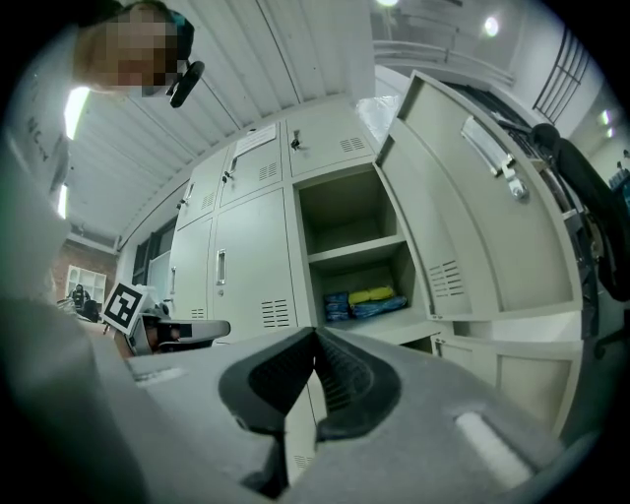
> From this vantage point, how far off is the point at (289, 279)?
34cm
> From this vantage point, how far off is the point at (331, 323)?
53cm
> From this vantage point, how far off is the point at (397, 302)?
48cm
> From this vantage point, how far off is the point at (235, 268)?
39cm
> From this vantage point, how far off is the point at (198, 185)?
59cm
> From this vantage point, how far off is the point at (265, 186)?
45cm
